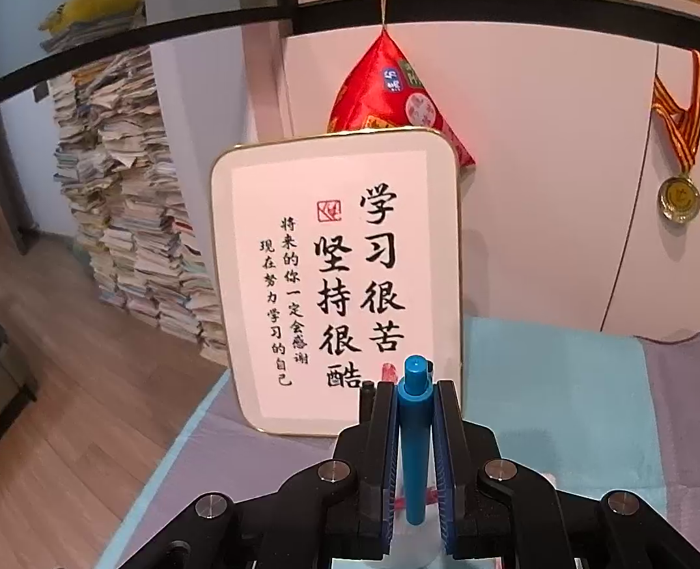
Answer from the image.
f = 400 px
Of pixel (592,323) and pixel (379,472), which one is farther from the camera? pixel (592,323)
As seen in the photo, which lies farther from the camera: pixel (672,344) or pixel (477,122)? pixel (477,122)
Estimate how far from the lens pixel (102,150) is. 96.2 cm
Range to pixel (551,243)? 52.7 cm
